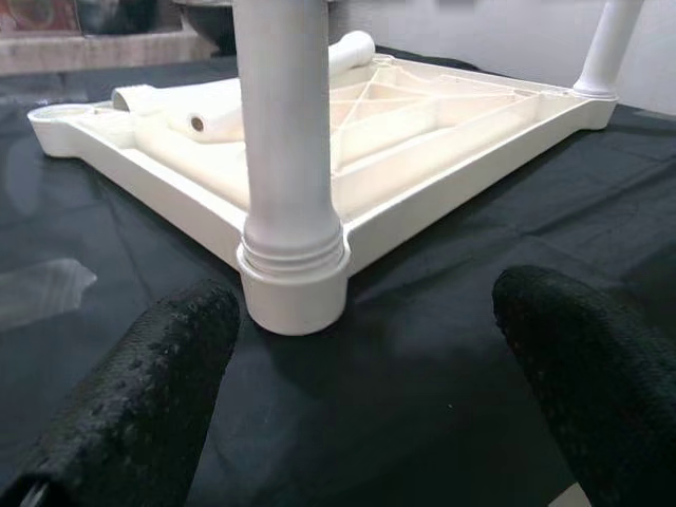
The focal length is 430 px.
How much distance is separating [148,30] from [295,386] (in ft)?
3.598

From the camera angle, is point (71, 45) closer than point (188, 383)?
No

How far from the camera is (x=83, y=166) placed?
37.6cm

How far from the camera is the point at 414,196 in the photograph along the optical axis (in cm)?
25.1

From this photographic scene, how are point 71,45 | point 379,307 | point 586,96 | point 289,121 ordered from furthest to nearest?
point 71,45, point 586,96, point 379,307, point 289,121

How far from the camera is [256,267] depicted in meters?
0.186

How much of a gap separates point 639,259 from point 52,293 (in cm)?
36.7

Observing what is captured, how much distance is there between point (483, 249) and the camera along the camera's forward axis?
28.4 cm

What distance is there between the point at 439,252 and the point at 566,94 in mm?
317

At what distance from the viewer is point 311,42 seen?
144mm

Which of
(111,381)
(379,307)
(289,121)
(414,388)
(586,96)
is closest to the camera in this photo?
(111,381)

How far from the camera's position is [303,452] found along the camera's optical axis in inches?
6.51

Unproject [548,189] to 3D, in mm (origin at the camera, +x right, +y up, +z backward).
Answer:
(174, 53, -360)

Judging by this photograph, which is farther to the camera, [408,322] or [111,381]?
[408,322]

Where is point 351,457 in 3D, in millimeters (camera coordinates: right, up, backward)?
(3, -80, -166)

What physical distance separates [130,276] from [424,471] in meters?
0.192

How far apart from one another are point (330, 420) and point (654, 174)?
398 millimetres

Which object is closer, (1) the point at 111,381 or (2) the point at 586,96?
(1) the point at 111,381

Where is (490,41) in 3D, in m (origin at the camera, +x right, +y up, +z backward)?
(0.289, 0.413, -0.835)

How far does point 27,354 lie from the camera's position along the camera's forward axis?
0.200 m

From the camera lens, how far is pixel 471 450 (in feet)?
0.562

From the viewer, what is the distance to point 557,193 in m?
0.355

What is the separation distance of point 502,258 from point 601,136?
31.7 cm
